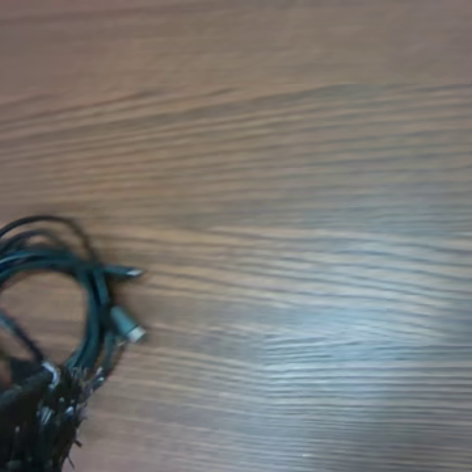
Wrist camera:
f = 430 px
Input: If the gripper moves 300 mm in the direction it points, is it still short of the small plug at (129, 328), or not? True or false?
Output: False.
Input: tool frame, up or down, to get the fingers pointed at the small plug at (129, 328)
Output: down
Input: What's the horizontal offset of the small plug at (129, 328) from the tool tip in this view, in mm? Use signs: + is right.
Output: -115
